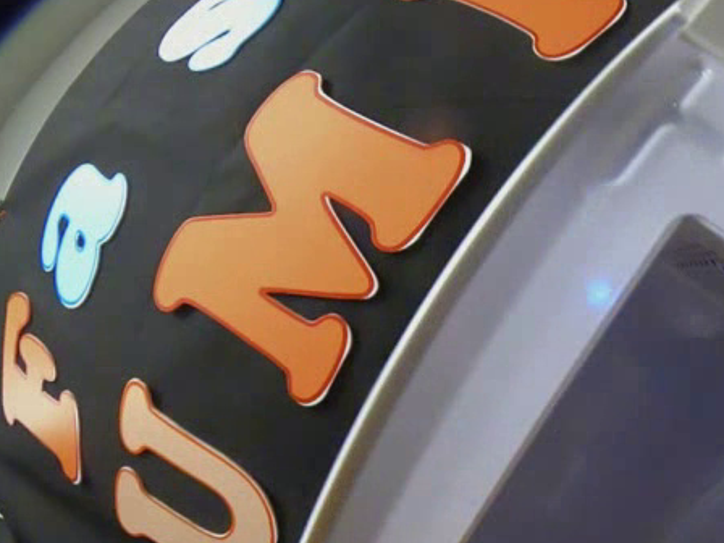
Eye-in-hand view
Camera-to-pixel (354,356) range? In inches, please. A rough figure will do. Digits only. Answer: 23
Camera-to-pixel (222,191) range? In inches, please. A rough figure will do. Digits only. Answer: 26
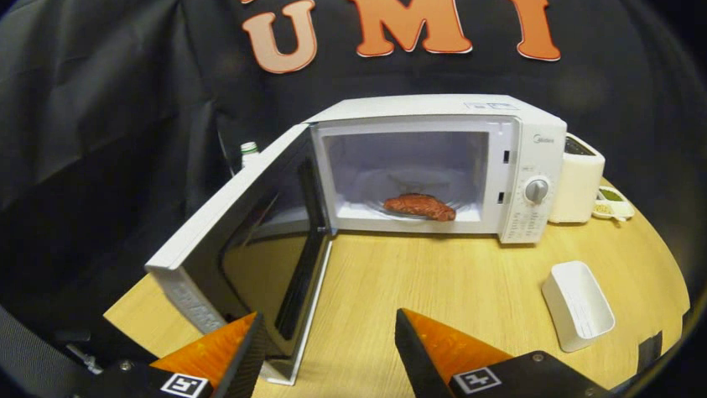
Camera-to-wooden table seen at (453,285) range? In inches, please. A rough figure will do. Digits only. Answer: 15
Camera-to-white microwave seen at (528,142) range? In inches, please. A rough figure will do. Digits only. Answer: 13
